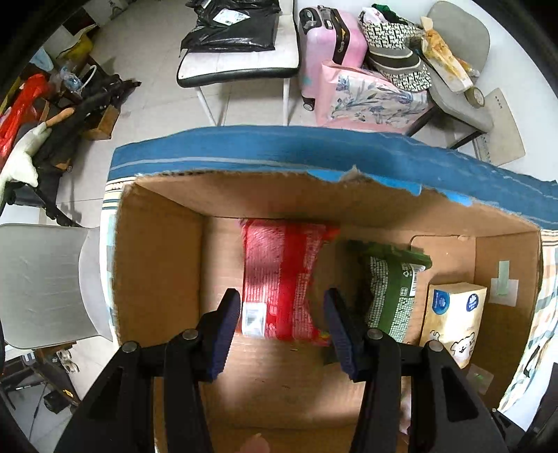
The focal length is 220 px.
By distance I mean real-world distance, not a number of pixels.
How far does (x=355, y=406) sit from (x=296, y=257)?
0.20m

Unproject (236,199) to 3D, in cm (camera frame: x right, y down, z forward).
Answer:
(-2.5, -2.1, 11.9)

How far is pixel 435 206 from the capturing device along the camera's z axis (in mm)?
95

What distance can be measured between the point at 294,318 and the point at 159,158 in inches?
8.22

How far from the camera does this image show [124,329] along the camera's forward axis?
0.267 ft

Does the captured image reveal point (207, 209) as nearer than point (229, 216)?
Yes

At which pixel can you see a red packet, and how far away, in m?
(283, 279), 0.151 m

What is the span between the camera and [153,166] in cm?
19.4

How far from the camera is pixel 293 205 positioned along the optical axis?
0.410ft

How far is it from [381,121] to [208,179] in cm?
103.1

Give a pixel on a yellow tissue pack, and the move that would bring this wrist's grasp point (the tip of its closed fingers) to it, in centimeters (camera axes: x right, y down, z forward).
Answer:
(453,317), offset (15.8, 3.9, 0.7)

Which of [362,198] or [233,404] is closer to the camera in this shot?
[362,198]

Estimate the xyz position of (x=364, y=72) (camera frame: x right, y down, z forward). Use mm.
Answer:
(319, -627, 590)

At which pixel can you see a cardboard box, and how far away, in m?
[157, 265], 0.114 m

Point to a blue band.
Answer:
(314, 146)

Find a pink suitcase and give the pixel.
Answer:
(331, 42)

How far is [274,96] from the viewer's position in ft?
3.11

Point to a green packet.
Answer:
[391,293]

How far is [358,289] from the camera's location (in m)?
0.18

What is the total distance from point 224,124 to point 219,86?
11.36 inches

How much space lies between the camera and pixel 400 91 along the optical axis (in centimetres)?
59.7

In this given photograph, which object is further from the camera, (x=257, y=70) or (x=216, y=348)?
(x=257, y=70)

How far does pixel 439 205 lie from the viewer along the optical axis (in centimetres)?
9.2
